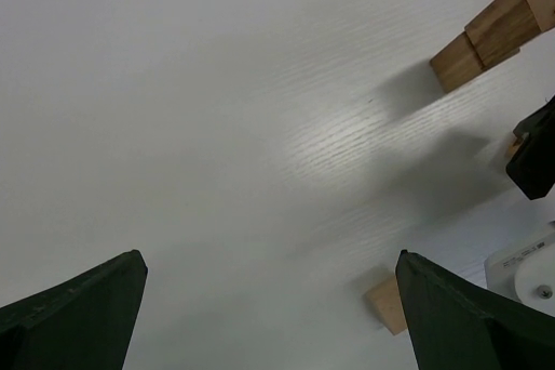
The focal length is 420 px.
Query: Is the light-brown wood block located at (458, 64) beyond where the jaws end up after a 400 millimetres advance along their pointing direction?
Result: no
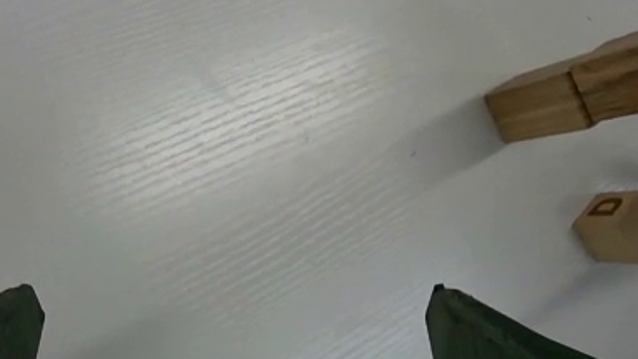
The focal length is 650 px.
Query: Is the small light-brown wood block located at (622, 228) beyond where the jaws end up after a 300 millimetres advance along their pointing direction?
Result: no
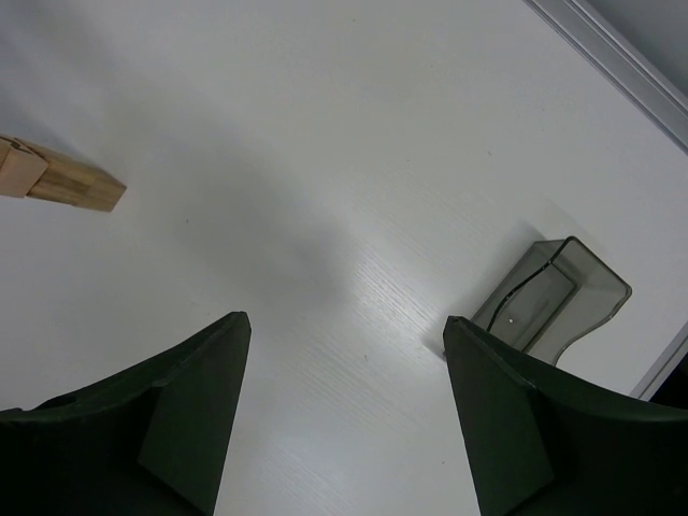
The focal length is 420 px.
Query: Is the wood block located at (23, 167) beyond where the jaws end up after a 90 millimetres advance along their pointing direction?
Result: yes
